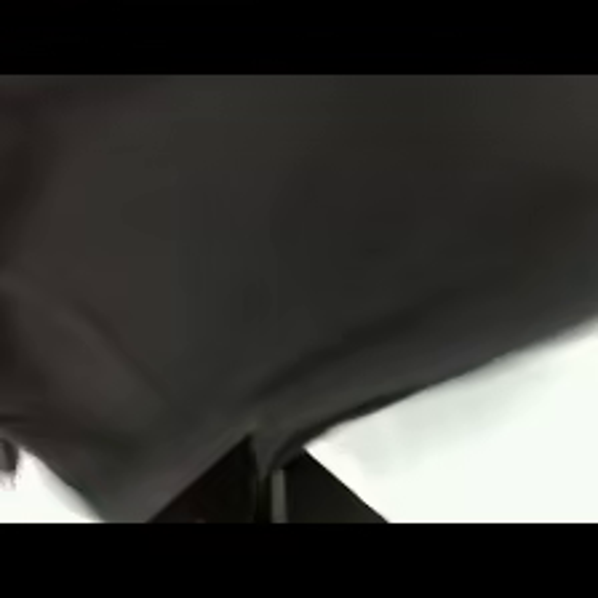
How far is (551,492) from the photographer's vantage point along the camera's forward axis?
9.51 inches

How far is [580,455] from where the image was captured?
9.07 inches

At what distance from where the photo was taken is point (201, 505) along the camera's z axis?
136 millimetres

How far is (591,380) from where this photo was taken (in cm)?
22.1

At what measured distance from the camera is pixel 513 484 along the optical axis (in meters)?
0.250

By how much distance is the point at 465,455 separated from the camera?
0.260 meters

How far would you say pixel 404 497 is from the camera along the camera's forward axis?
28.2cm

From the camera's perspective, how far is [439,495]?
0.272 metres

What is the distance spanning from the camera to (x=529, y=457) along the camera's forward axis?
0.243 meters
